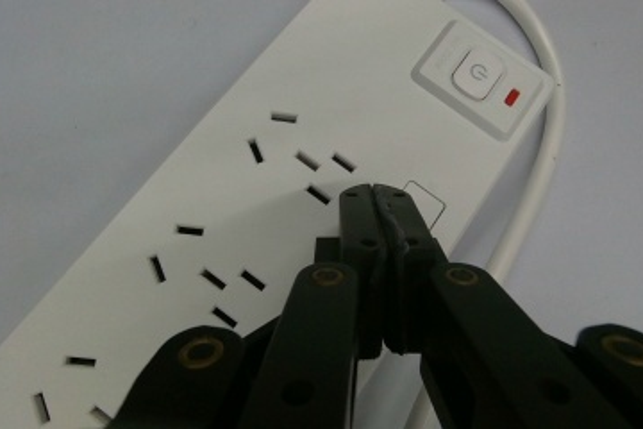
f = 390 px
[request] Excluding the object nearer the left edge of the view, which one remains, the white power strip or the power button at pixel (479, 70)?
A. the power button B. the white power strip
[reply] A.
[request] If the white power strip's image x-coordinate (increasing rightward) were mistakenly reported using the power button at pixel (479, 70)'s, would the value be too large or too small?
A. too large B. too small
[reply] A.
